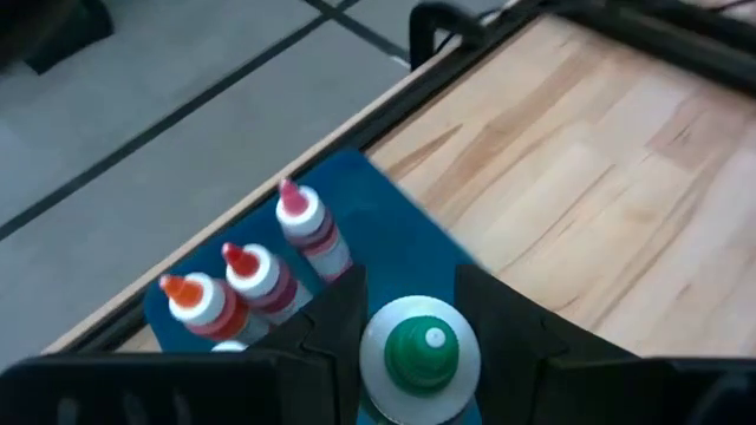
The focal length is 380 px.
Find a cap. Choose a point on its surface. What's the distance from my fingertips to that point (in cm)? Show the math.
Where the fingertips would meet: pixel (416, 283), depth ≈ 11.0 cm
Cap: pixel (421, 352), depth ≈ 7.6 cm
Forward = object depth - fingertip depth = 7.6 - 11.0 = -3.4 cm
Right of the fingertips ≈ -0.2 cm
Down from the fingertips ≈ 0.8 cm
Total distance = √(forward² + right² + down²) = √((-3.4)² + (-0.2)² + 0.8²) = 3.5 cm
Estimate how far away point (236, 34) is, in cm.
194.2
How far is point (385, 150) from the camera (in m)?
0.38
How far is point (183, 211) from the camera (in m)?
1.43
